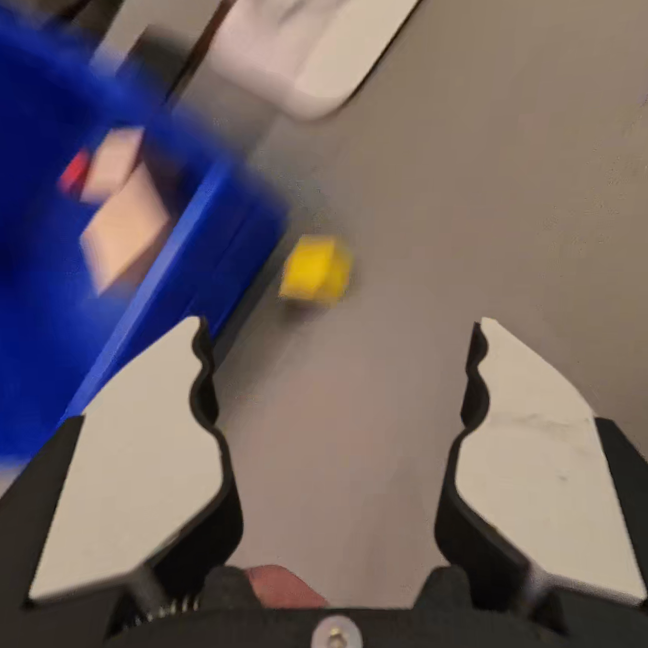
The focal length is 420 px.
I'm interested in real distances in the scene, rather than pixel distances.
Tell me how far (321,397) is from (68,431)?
177mm

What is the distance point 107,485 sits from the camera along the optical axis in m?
0.072

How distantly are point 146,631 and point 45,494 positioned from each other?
0.113 feet

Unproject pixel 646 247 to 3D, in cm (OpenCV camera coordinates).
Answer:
(14.5, -3.4, 18.7)

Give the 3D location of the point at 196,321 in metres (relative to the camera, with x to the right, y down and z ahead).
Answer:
(-0.036, 0.000, 0.121)

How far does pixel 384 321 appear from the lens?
243mm

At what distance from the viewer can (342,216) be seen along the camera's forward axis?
0.274 meters

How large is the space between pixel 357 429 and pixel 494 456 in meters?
0.165

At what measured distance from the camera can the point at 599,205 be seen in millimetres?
201

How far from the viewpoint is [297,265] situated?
252mm

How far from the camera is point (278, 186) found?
30.8 centimetres

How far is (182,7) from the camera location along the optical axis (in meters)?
0.419

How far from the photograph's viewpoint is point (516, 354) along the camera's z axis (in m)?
0.103

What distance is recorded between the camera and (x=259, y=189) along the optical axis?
23.9 centimetres

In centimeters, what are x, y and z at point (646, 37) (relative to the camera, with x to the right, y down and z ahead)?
(15.8, -13.9, 20.9)

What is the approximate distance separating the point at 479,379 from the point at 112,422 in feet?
0.260
